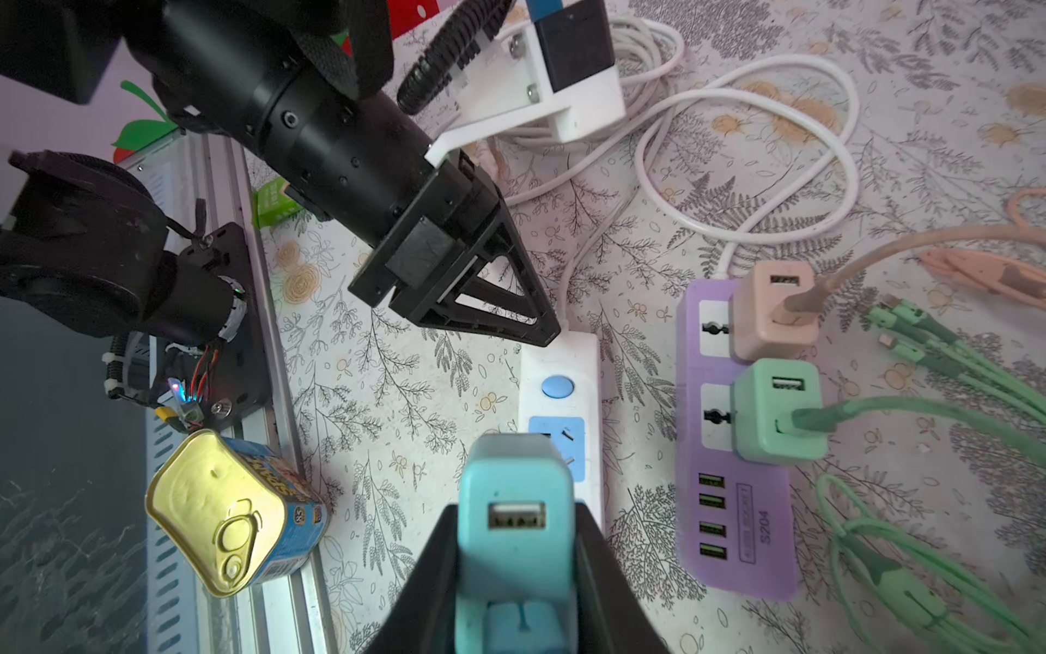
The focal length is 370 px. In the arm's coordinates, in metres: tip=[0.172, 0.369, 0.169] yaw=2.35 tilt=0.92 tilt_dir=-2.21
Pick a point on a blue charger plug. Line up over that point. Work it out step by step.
Blue charger plug: pixel (512, 486)
Going straight down, the gripper lands at: (512, 528)
Error right in the image ≈ 0.004 m
Error up in the image ≈ 0.009 m
Image right, in the arm's axes = (cos(yaw), sin(yaw)) = (cos(2.35), sin(2.35)) = (-0.703, 0.711)
Image up, in the arm's axes = (-sin(yaw), cos(yaw)) = (-0.711, -0.703)
Move = error right × image right + error up × image up = 0.004 × (-0.703, 0.711) + 0.009 × (-0.711, -0.703) = (-0.009, -0.003) m
New position = tip + move = (0.172, 0.369) + (-0.009, -0.003) = (0.163, 0.366) m
Length of the move = √((-0.009)² + (-0.003)²) = 0.009 m
Lined up already (within 0.02 m)? 0.009 < 0.02, so yes
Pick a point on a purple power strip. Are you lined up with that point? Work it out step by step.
Purple power strip: pixel (736, 510)
Going straight down, the gripper lands at: (512, 528)
Error right in the image ≈ 0.093 m
Error up in the image ≈ 0.001 m
Image right, in the arm's axes = (cos(yaw), sin(yaw)) = (cos(2.35), sin(2.35)) = (-0.703, 0.711)
Image up, in the arm's axes = (-sin(yaw), cos(yaw)) = (-0.711, -0.703)
Move = error right × image right + error up × image up = 0.093 × (-0.703, 0.711) + 0.001 × (-0.711, -0.703) = (-0.066, 0.065) m
New position = tip + move = (0.172, 0.369) + (-0.066, 0.065) = (0.106, 0.434) m
Length of the move = √((-0.066)² + 0.065²) = 0.093 m
Lined up (within 0.02 m)? 0.093 ≥ 0.02, so no
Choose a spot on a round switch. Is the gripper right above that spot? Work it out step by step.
Round switch: pixel (557, 387)
Going straight down, the gripper lands at: (512, 528)
Error right in the image ≈ 0.005 m
Error up in the image ≈ 0.066 m
Image right, in the arm's axes = (cos(yaw), sin(yaw)) = (cos(2.35), sin(2.35)) = (-0.703, 0.711)
Image up, in the arm's axes = (-sin(yaw), cos(yaw)) = (-0.711, -0.703)
Move = error right × image right + error up × image up = 0.005 × (-0.703, 0.711) + 0.066 × (-0.711, -0.703) = (-0.050, -0.043) m
New position = tip + move = (0.172, 0.369) + (-0.050, -0.043) = (0.122, 0.326) m
Length of the move = √((-0.050)² + (-0.043)²) = 0.066 m
Lined up (within 0.02 m)? 0.066 ≥ 0.02, so no
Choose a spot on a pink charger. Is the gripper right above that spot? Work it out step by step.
Pink charger: pixel (772, 316)
Going straight down, the gripper lands at: (512, 528)
Error right in the image ≈ 0.111 m
Error up in the image ≈ 0.078 m
Image right, in the arm's axes = (cos(yaw), sin(yaw)) = (cos(2.35), sin(2.35)) = (-0.703, 0.711)
Image up, in the arm's axes = (-sin(yaw), cos(yaw)) = (-0.711, -0.703)
Move = error right × image right + error up × image up = 0.111 × (-0.703, 0.711) + 0.078 × (-0.711, -0.703) = (-0.133, 0.024) m
New position = tip + move = (0.172, 0.369) + (-0.133, 0.024) = (0.039, 0.393) m
Length of the move = √((-0.133)² + 0.024²) = 0.135 m
Lined up (within 0.02 m)? 0.135 ≥ 0.02, so no
